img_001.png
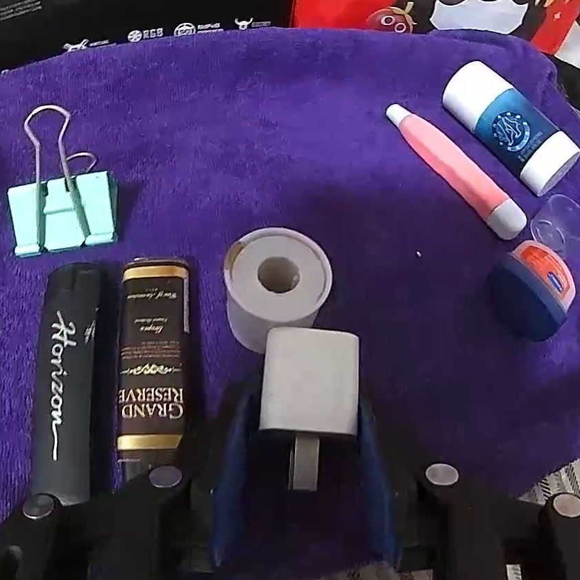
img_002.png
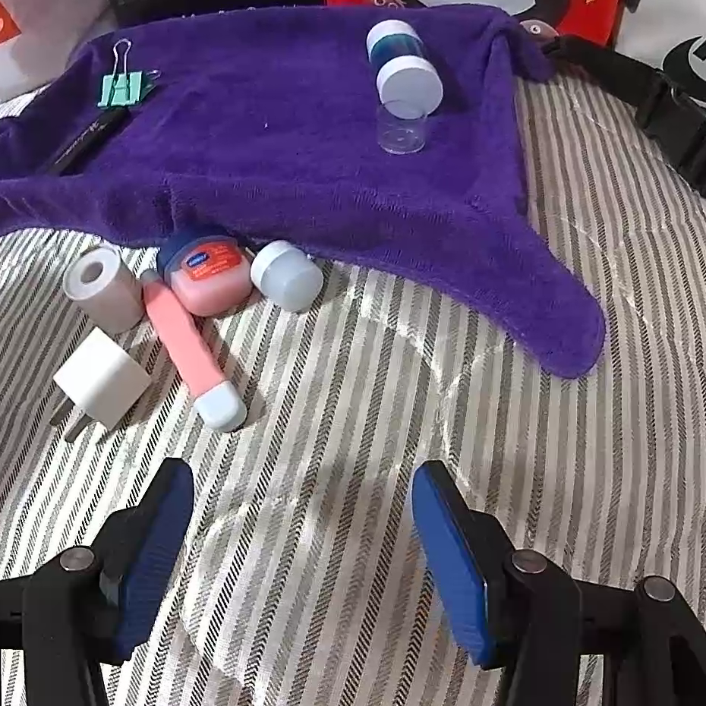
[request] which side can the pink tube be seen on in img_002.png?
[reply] left
